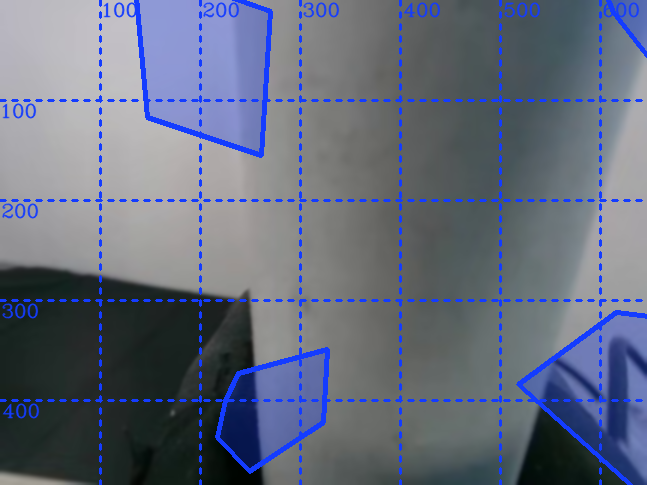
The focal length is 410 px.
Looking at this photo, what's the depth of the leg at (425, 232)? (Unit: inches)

About 1.8 inches.

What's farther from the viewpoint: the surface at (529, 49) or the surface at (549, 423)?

My answer is the surface at (549, 423).

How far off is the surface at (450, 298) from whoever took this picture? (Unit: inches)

Somewhere near 1.9 inches.

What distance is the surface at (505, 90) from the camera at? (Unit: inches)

That's 1.6 inches.

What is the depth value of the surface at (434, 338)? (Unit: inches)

The depth is 2.0 inches.

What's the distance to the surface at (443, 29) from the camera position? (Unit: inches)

About 1.5 inches.

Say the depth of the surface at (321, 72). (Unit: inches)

Its depth is about 1.7 inches.

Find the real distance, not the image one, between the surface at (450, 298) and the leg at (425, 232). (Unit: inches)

That's roughly 0.4 inches.

